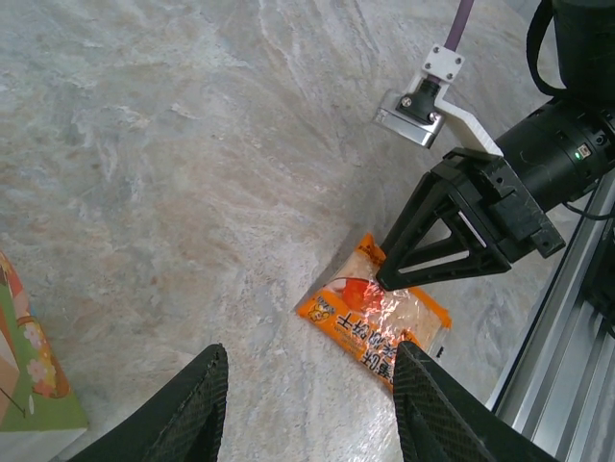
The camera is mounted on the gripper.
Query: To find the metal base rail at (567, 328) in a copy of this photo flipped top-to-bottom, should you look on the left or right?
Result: right
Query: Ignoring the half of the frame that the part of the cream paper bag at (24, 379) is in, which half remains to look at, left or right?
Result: right
